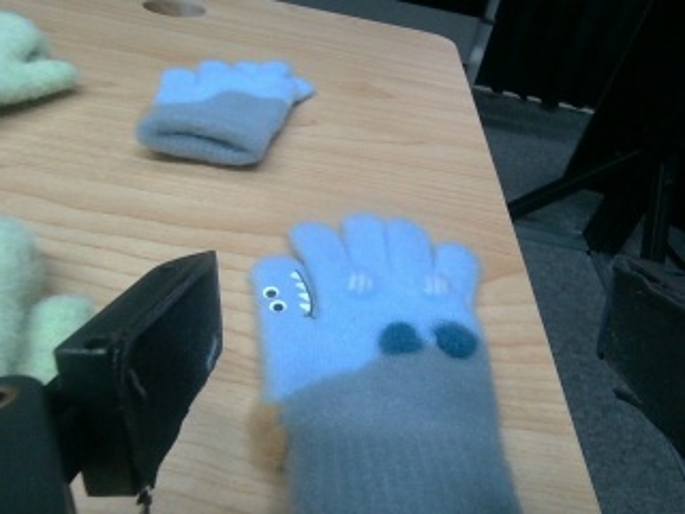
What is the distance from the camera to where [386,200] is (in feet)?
0.734

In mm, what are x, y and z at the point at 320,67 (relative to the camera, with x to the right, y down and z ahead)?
(-16, -140, 343)

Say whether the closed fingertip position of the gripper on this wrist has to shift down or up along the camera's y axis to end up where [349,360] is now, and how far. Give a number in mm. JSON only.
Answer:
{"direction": "down", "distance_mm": 24}

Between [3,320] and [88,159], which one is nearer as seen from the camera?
[3,320]

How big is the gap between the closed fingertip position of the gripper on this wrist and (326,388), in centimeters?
3.9

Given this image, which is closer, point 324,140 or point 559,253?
point 324,140

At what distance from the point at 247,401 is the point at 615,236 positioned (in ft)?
4.302

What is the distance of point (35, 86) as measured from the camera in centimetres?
23.2

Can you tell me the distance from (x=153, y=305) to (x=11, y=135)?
20.2 centimetres

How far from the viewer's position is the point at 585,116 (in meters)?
2.058

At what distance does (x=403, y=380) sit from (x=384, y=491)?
0.033 metres

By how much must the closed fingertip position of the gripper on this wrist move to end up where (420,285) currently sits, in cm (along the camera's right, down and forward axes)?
(1.4, 0.4, 5.3)

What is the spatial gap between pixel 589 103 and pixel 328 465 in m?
2.351

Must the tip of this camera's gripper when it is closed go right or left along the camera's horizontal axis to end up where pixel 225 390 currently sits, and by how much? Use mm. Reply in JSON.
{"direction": "left", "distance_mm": 48}

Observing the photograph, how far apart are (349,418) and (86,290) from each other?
99 millimetres

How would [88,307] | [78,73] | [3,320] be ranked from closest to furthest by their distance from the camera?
[3,320] < [88,307] < [78,73]

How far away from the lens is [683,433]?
0.068 metres

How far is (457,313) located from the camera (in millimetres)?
156

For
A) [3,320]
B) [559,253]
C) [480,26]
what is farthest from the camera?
[480,26]

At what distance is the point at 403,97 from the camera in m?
0.324

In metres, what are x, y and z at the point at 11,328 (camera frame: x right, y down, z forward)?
(-0.083, 0.018, 0.121)

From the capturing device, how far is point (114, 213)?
187 millimetres

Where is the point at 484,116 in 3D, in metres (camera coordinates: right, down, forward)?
(0.576, -0.566, 1.851)

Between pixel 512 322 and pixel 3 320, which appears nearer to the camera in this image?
pixel 3 320

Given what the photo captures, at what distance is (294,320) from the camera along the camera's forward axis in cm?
14.8

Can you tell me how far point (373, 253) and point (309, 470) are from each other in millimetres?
86

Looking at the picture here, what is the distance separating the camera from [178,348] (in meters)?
0.075
